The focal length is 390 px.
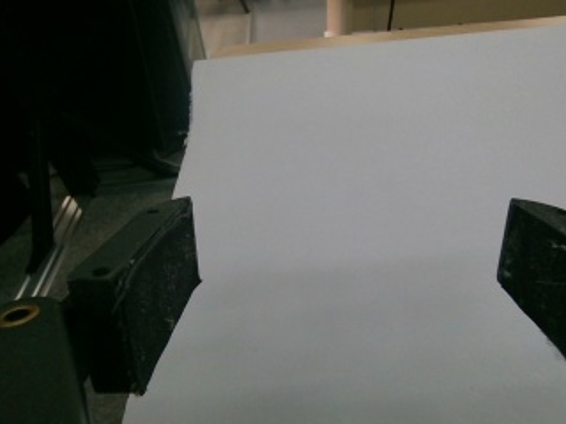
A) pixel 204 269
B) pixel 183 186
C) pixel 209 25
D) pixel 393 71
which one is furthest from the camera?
pixel 209 25

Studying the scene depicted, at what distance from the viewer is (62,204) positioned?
1.432 m

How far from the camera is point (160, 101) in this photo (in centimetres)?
143.7

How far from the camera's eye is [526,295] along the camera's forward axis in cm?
9.0

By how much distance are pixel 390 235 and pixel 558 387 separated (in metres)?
0.089

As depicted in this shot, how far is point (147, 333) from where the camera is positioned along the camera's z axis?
8.0 centimetres

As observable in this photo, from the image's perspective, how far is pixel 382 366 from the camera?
13.8 cm

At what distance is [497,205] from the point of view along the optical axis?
19.1 cm

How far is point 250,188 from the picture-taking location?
226 millimetres

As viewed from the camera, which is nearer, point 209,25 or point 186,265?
point 186,265

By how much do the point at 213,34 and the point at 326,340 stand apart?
2.875m

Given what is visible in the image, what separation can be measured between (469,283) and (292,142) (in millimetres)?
145

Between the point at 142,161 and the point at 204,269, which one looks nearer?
the point at 204,269

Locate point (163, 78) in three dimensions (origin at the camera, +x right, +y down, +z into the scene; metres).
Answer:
(-0.418, -0.471, 1.381)

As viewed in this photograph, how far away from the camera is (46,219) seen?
120.9cm

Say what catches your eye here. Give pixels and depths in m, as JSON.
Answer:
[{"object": "bare mat", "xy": [395, 177], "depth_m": 0.218}]

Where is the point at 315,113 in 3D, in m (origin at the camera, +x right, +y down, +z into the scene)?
(0.024, -0.072, 0.281)

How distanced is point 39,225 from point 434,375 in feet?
4.336
